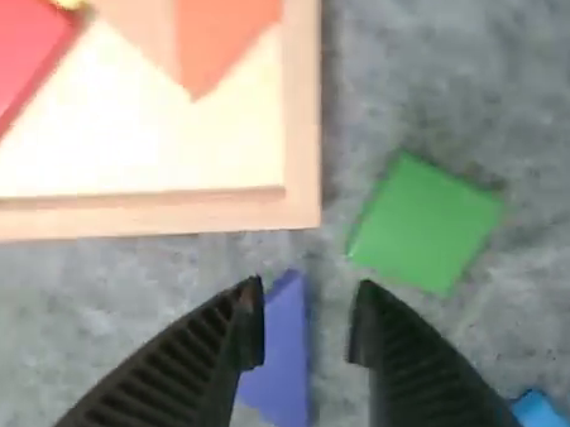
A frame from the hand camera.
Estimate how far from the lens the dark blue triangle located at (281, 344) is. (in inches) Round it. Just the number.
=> 7
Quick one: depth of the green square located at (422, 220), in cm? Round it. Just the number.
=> 16
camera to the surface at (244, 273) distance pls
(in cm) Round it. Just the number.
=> 18
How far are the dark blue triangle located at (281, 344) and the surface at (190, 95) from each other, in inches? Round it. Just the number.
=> 3
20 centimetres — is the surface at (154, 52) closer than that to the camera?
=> yes
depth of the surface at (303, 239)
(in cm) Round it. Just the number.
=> 18
